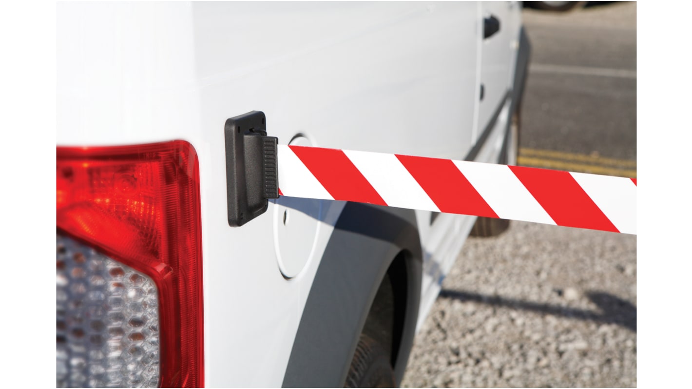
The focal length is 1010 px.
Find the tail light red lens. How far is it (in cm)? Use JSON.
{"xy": [144, 234], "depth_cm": 91.1}
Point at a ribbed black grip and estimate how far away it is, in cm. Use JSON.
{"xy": [270, 166], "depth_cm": 99.1}
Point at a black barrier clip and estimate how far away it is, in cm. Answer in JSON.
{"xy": [250, 167], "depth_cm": 97.2}
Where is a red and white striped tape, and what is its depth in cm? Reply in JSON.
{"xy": [461, 186], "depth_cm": 105.2}
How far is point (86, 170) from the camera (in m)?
0.88
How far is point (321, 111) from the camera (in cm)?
108.9
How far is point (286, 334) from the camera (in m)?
1.07
